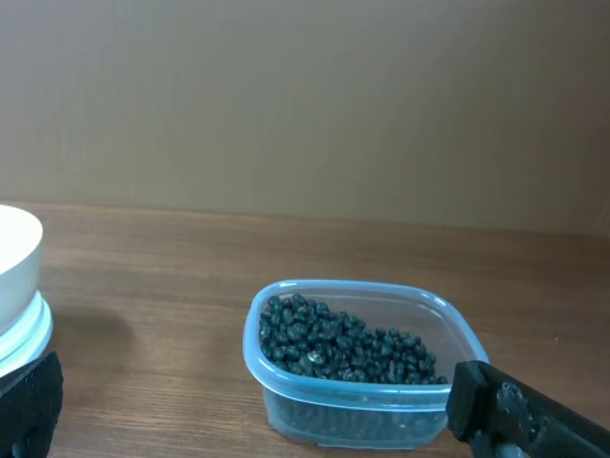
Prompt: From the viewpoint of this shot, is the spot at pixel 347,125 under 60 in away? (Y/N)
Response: Y

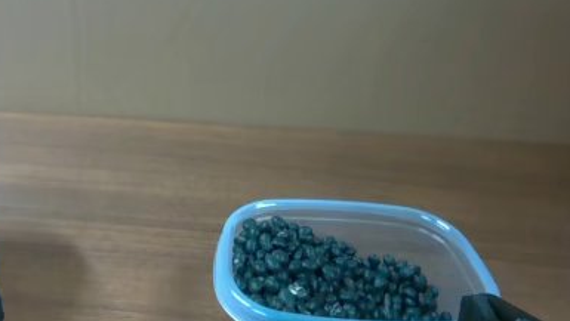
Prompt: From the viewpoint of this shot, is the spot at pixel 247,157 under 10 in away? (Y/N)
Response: N

